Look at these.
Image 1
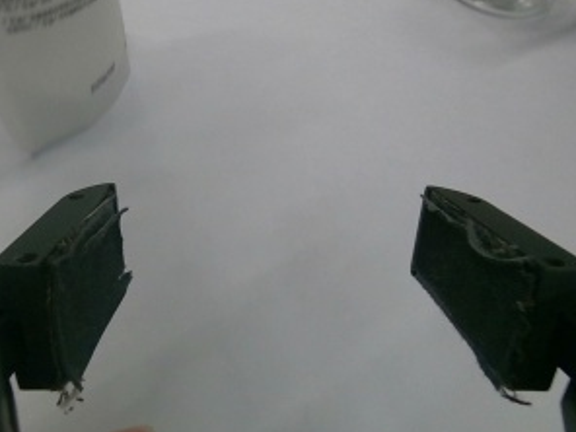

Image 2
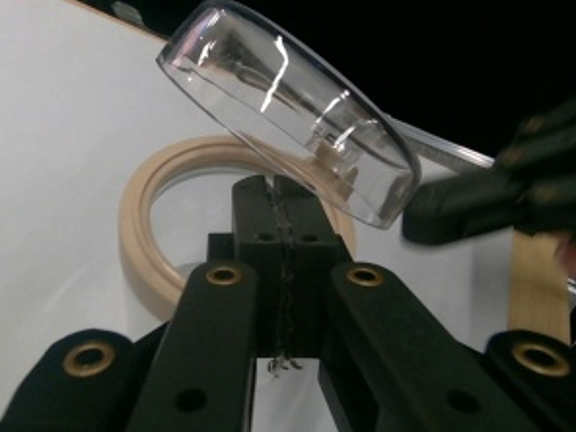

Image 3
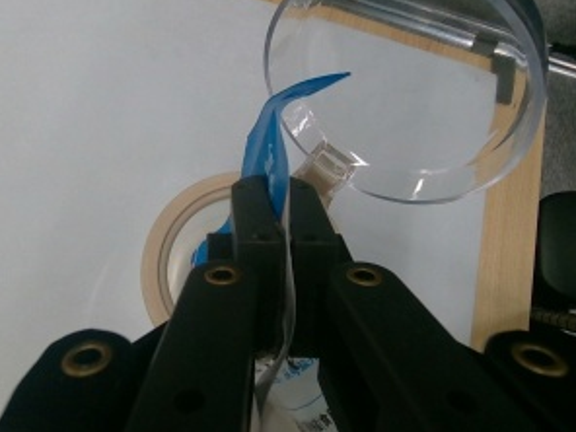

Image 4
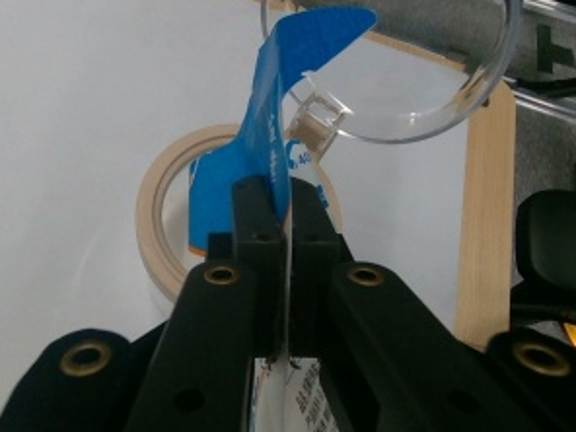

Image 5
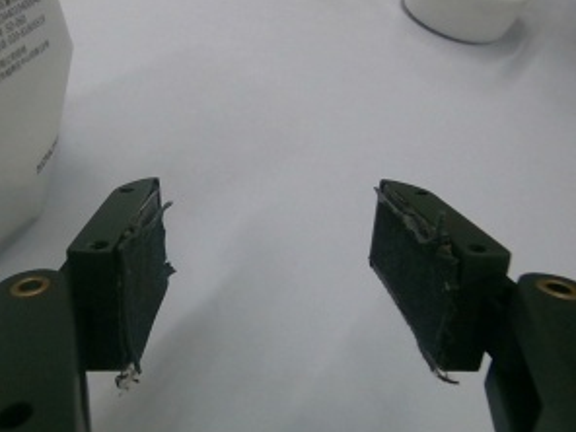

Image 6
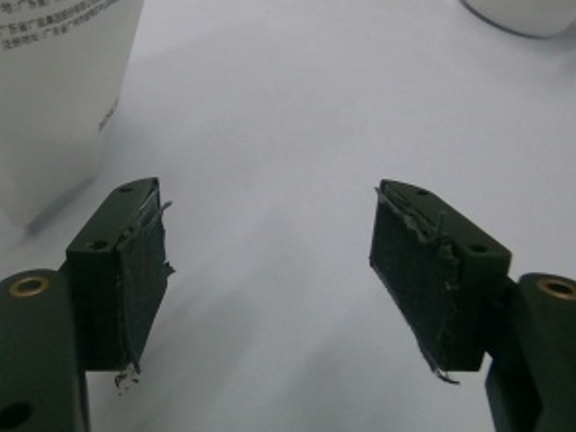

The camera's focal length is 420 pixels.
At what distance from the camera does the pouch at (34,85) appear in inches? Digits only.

4.0

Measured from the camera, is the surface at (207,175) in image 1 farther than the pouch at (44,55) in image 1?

yes

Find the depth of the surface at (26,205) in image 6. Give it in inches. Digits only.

4.7

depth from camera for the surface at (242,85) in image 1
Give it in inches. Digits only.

9.0

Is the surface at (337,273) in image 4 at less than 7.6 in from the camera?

yes

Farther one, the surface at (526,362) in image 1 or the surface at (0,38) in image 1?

surface at (0,38) in image 1

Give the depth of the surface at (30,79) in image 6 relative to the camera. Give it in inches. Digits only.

3.9

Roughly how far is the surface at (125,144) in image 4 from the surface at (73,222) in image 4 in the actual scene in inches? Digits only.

2.3

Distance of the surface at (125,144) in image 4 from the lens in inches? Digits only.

10.1

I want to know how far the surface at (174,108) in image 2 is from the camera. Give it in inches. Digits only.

12.3

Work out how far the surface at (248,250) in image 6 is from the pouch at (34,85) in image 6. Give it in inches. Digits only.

3.1

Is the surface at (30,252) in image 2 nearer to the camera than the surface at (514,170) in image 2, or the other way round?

surface at (514,170) in image 2

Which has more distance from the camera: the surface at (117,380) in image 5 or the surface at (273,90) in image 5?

surface at (273,90) in image 5

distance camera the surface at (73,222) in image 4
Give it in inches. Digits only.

9.1

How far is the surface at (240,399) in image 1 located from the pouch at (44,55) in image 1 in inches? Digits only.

5.8

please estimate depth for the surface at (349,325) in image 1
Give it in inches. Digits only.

6.3

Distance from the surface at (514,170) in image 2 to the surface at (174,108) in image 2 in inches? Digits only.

9.1

